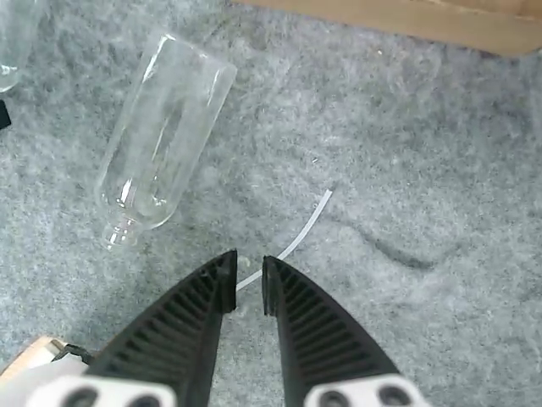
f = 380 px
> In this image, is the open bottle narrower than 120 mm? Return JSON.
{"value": true}
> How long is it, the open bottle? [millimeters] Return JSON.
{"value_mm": 123}
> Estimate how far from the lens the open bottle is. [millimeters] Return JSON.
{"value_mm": 214}
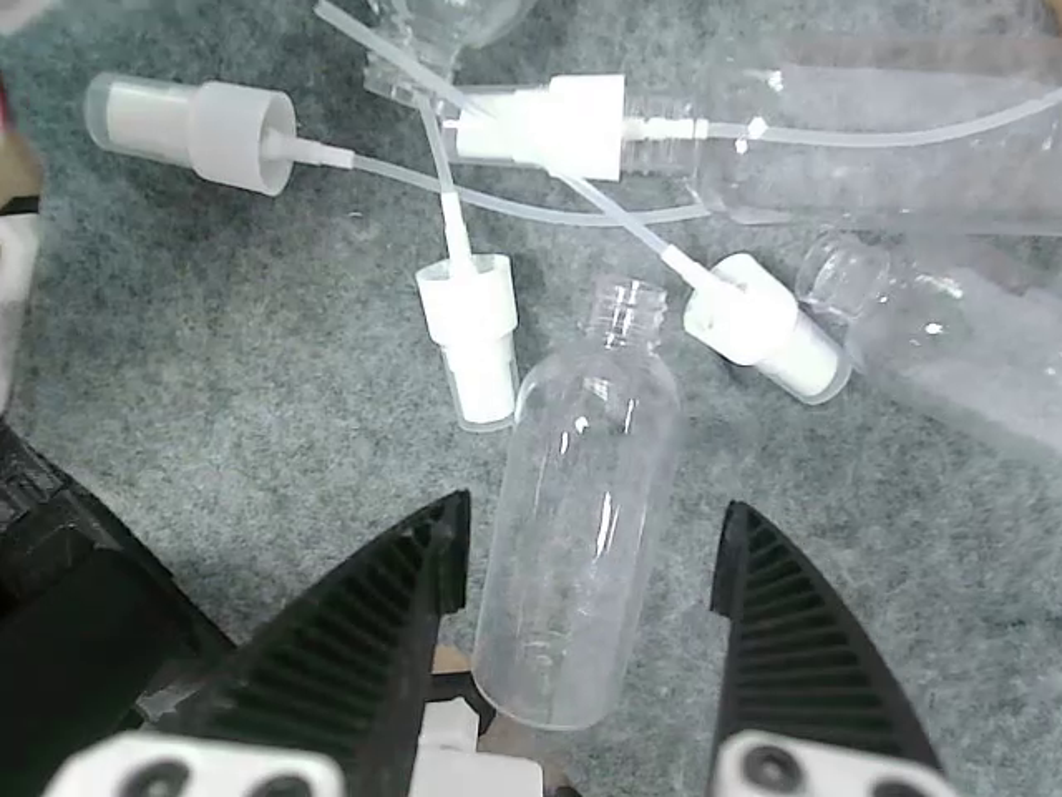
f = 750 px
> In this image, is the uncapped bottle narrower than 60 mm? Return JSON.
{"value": true}
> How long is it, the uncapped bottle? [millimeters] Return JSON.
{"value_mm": 131}
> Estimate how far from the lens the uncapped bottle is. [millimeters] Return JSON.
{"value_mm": 209}
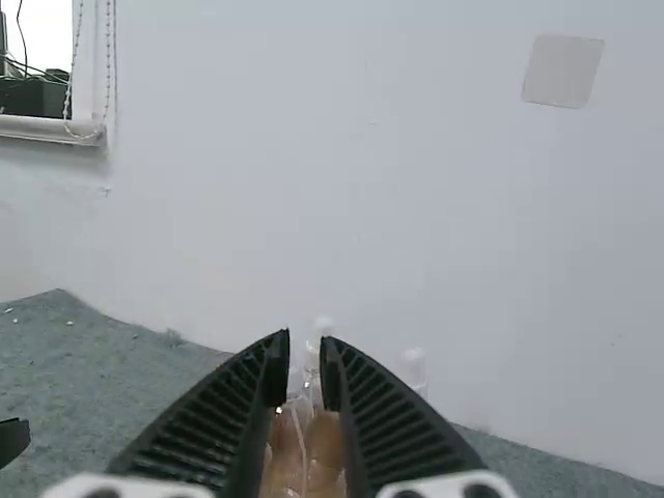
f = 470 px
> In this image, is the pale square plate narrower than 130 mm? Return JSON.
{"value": true}
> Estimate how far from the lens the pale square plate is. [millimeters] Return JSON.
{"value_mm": 507}
